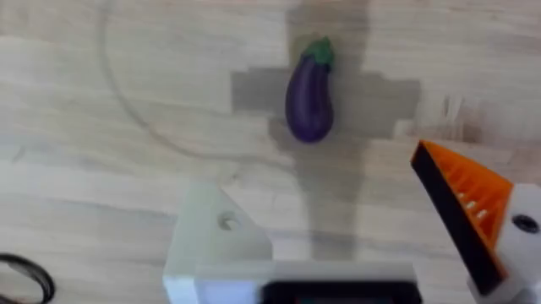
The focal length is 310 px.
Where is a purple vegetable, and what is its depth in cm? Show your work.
Pixel: (310, 91)
Endpoints: (308, 142), (310, 43)
Size in the image = sqrt((310 - 308)^2 + (142 - 43)^2) = 99 px
Actual size ≈ 8.8 cm
Depth = focal length * actual size / size in the image = 310 * 8.8 / 99 = 27.6 cm
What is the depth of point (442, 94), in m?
0.306
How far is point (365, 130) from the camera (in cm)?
32.1
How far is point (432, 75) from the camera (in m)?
0.301
